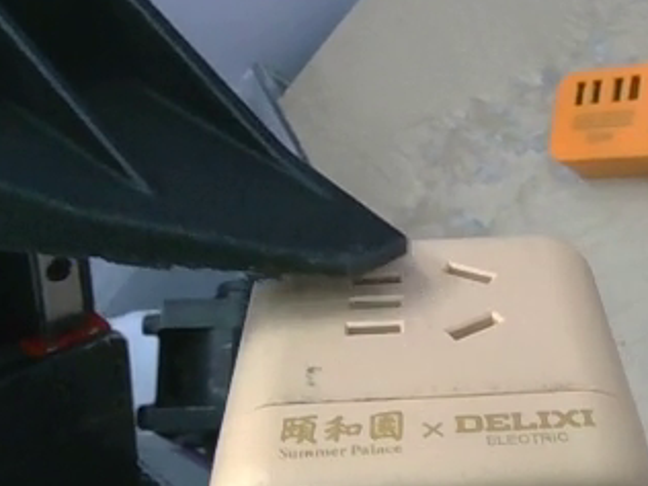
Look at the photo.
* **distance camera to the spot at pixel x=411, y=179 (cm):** 58
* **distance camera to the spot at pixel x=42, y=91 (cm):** 14
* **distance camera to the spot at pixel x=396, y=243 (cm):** 13
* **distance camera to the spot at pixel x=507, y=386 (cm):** 11
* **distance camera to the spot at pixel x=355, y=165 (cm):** 62
